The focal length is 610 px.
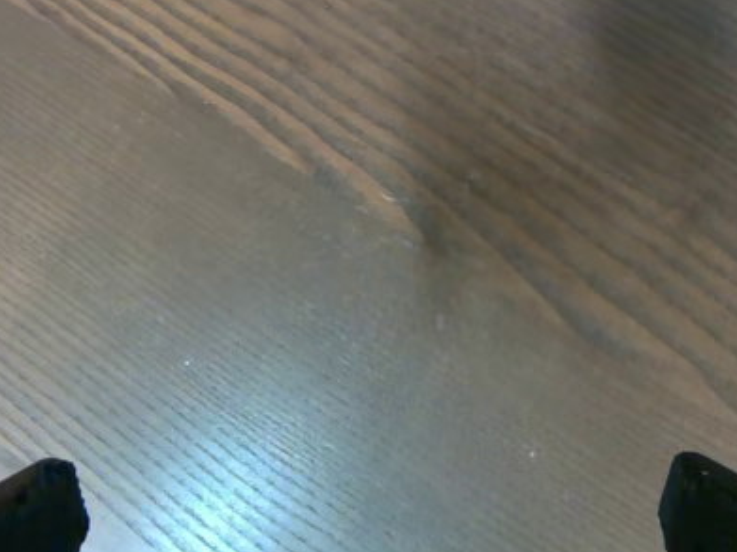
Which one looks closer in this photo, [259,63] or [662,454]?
[662,454]

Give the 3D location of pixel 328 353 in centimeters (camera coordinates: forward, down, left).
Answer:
(27.6, 3.5, 1.8)

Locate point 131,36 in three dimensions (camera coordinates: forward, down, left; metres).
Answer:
(0.291, -0.116, 0.115)

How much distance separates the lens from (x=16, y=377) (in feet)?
0.929

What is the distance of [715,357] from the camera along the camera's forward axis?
10.46 inches

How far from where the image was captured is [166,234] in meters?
0.284

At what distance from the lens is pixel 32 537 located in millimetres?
82

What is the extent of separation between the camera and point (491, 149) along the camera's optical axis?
0.277 m

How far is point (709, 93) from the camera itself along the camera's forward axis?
0.897 feet

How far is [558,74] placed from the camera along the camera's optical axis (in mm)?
278

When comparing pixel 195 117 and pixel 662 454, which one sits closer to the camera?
pixel 662 454

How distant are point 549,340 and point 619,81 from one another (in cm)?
12.0

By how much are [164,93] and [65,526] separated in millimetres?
239

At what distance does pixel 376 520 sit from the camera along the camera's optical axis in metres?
0.270

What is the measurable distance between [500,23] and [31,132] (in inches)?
9.01

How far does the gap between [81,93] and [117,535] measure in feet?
0.685

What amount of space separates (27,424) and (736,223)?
334 millimetres

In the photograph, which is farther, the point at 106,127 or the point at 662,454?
the point at 106,127

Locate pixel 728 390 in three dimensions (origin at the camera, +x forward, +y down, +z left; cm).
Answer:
(26.5, 4.9, -15.5)

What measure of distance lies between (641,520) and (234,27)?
0.946 feet

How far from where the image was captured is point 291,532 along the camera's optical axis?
0.891 feet
